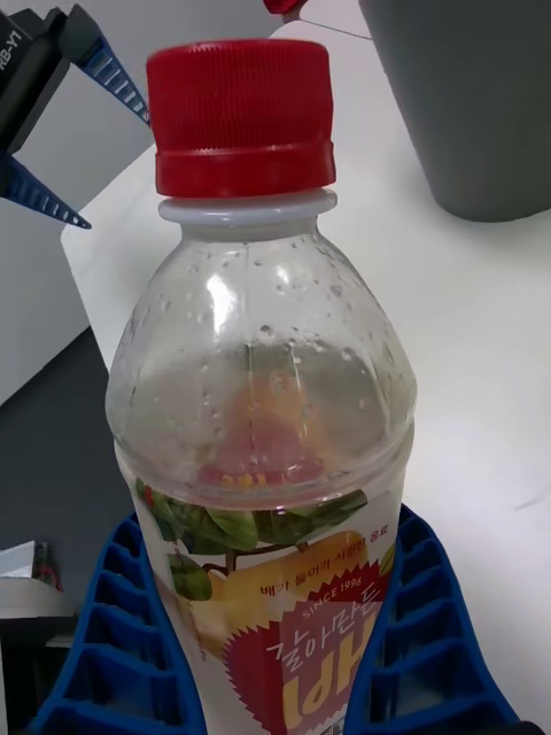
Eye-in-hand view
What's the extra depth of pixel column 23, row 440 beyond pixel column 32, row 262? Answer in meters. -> Depth-wise, pixel column 23, row 440 exceeds pixel column 32, row 262 by 0.258 m.
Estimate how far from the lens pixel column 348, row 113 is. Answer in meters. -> Pixel column 348, row 113 lies at roughly 0.619 m from the camera.
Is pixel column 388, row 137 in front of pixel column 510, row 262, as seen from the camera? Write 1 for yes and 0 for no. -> 0
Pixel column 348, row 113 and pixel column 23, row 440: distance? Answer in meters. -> Between pixel column 348, row 113 and pixel column 23, row 440, the distance is 1.871 m.
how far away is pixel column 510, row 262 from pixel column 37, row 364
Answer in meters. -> The direct distance between pixel column 37, row 364 and pixel column 510, row 262 works out to 2.007 m.
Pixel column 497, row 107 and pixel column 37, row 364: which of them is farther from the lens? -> Seen from the camera, of pixel column 497, row 107 and pixel column 37, row 364 the further one is pixel column 37, row 364.
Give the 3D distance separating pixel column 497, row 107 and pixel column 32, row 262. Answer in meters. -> The segment joining pixel column 497, row 107 and pixel column 32, row 262 has a length of 1.718 m.
